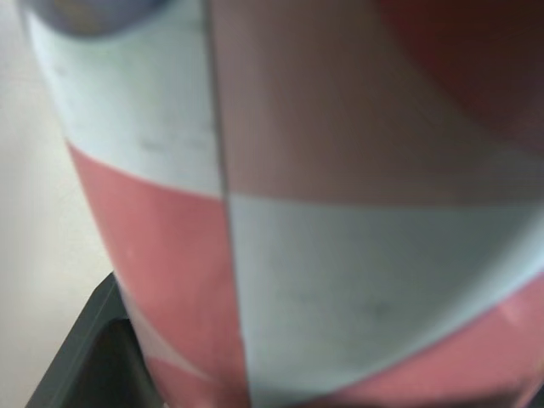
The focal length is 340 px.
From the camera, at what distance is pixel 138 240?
0.152 ft

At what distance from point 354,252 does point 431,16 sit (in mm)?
30

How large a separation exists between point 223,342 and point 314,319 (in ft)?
0.040

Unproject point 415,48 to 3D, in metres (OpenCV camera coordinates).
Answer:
(0.017, -0.019, 0.040)

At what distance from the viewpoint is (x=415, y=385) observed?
40mm

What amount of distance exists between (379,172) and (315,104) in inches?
0.43

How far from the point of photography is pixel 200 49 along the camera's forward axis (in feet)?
0.141

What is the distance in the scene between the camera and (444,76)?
43mm

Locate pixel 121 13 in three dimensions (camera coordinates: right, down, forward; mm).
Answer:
(-22, -28, 48)

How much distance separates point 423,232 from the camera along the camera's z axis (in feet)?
0.131

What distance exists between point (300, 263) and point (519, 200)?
0.099ft

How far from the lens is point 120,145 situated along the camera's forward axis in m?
0.050

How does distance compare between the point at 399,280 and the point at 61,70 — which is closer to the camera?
the point at 399,280

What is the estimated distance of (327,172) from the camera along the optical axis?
0.128ft

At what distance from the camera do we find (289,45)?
0.040 metres

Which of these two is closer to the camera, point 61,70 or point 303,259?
point 303,259

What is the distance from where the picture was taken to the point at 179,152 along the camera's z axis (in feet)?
0.141

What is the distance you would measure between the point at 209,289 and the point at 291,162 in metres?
0.019

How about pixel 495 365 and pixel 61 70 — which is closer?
pixel 495 365

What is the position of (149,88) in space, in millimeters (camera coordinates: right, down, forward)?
(-17, -15, 45)
